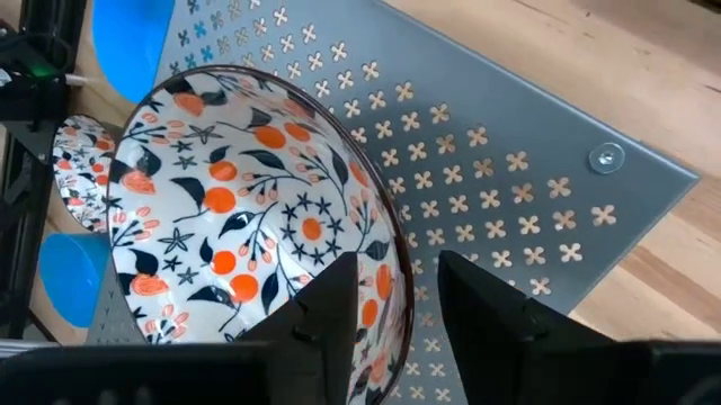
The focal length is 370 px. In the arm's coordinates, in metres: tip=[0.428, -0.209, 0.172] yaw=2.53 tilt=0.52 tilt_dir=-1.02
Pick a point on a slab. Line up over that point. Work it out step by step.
Slab: pixel (507, 186)
Where the gripper would land: (436, 239)
Gap right in the image ≈ 0.025 m
Gap up in the image ≈ 0.022 m
Image right, in the arm's axes = (cos(yaw), sin(yaw)) = (cos(2.53), sin(2.53)) = (-0.819, 0.574)
Image up, in the arm's axes = (-sin(yaw), cos(yaw)) = (-0.574, -0.819)
Move = gap right × image right + gap up × image up = 0.025 × (-0.819, 0.574) + 0.022 × (-0.574, -0.819) = (-0.033, -0.004) m
Target = tip + move = (0.428, -0.209) + (-0.033, -0.004) = (0.395, -0.213) m
Distance to move = √((-0.033)² + (-0.004)²) = 0.033 m
Lined up before moving (within 0.02 m)? 0.033 ≥ 0.02, so no
